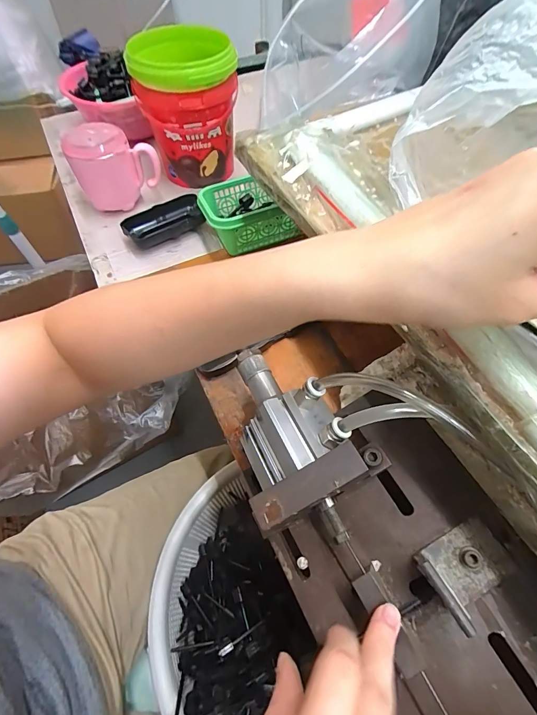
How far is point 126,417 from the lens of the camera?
2.167ft

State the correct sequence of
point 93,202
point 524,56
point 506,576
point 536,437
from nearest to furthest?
point 536,437 → point 524,56 → point 506,576 → point 93,202

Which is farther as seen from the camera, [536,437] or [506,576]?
[506,576]

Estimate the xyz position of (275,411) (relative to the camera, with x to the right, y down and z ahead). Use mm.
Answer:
(5, 36, 228)

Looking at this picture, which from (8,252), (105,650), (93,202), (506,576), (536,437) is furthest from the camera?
(8,252)

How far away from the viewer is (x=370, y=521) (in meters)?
0.24

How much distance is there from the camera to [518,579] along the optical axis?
207 mm

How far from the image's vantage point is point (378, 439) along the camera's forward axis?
26.0 cm

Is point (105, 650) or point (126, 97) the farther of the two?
point (126, 97)

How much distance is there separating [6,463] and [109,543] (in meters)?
0.35

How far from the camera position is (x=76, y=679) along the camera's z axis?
29.3 cm

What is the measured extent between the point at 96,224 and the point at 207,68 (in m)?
0.24

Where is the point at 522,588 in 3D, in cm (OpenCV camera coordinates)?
(15.3, 13.9, 20.5)

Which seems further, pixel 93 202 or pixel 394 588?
pixel 93 202

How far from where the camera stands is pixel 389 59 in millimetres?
384

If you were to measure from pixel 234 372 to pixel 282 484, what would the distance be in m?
0.17

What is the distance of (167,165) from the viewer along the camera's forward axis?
505 millimetres

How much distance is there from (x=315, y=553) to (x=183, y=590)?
282 mm

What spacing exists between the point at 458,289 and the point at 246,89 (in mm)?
754

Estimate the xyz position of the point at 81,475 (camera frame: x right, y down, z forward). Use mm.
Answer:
(-356, 225, 653)

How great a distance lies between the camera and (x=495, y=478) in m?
0.24

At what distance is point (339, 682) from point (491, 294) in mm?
169

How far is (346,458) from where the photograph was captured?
0.20 metres
